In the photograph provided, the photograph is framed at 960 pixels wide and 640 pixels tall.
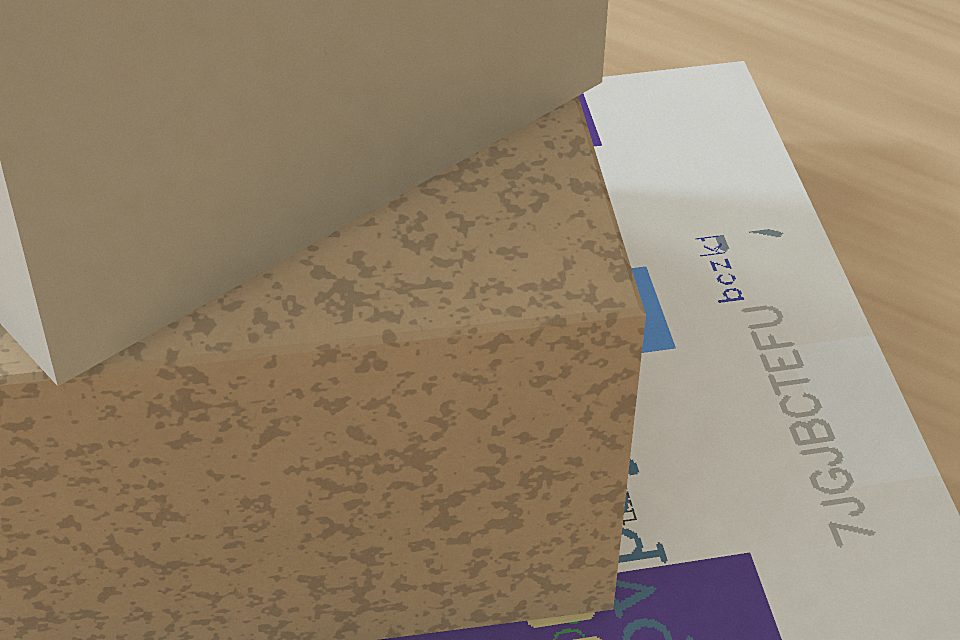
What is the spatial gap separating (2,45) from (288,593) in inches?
3.90

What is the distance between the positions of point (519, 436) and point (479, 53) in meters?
0.05

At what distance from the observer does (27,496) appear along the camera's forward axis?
0.21 metres

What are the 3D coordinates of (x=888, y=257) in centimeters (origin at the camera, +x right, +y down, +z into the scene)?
(7.9, -1.2, 33.4)

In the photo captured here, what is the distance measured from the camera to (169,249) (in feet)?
0.65

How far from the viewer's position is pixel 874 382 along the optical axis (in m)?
0.29

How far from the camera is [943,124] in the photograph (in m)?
0.36

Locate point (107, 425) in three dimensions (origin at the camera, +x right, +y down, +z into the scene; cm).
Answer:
(-4.5, 1.3, 20.8)

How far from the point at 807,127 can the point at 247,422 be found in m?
0.19

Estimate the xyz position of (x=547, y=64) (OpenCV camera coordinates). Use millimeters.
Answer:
(9, -33, 226)

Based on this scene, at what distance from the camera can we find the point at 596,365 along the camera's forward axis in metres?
0.21

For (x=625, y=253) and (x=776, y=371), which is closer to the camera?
(x=625, y=253)

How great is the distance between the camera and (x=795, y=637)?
252 millimetres

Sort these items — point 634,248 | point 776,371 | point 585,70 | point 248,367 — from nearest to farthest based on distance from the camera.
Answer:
point 248,367
point 585,70
point 776,371
point 634,248

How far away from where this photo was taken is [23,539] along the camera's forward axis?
0.22 metres

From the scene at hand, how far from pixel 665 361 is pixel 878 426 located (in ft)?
0.12

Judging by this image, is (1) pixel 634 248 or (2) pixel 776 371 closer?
(2) pixel 776 371

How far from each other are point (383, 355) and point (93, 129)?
0.05 meters

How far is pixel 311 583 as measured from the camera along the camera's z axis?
23.7 centimetres

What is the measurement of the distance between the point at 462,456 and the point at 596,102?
131 mm

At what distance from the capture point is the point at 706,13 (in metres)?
0.39

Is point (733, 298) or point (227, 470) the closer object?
point (227, 470)

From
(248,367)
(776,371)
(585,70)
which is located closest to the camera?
(248,367)
